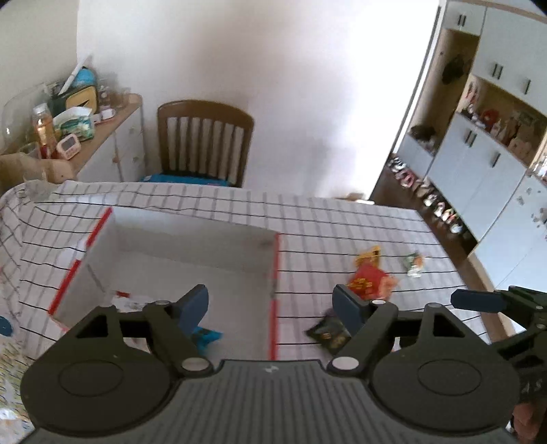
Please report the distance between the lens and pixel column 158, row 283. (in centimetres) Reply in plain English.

Relative to the camera, pixel column 158, row 283 sits at a depth of 38.0cm.

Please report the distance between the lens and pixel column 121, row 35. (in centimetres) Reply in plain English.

Relative to the camera, pixel column 121, row 35 sits at a depth of 69.3cm.

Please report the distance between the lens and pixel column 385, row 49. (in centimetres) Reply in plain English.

Relative to the camera, pixel column 385, row 49 sits at a depth of 84.2cm.

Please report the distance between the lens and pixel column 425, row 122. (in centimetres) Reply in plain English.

Relative to the camera, pixel column 425, row 122 sits at a depth of 244.9cm.

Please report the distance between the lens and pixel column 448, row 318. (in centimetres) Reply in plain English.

Relative to the camera, pixel column 448, row 318 sits at a depth of 7.2cm.

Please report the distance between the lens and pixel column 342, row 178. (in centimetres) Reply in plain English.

Relative to the camera, pixel column 342, row 178 sits at a depth of 133.7cm.

